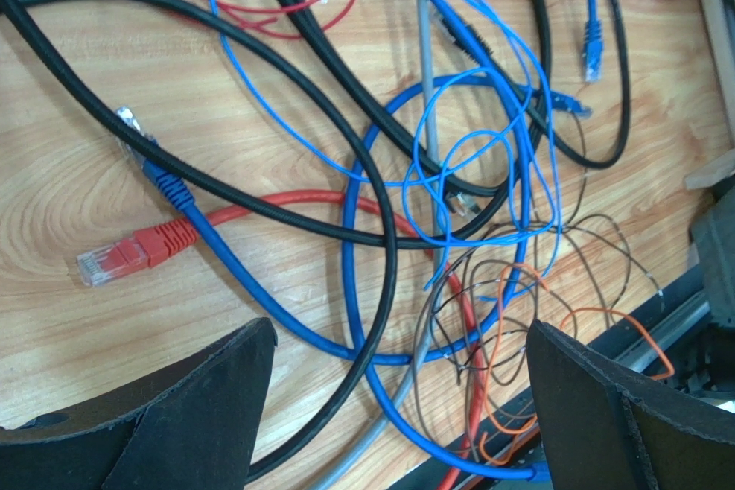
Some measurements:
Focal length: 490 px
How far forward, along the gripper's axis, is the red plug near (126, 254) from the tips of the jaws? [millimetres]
39 mm
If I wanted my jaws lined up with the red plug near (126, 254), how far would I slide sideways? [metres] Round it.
0.10 m left
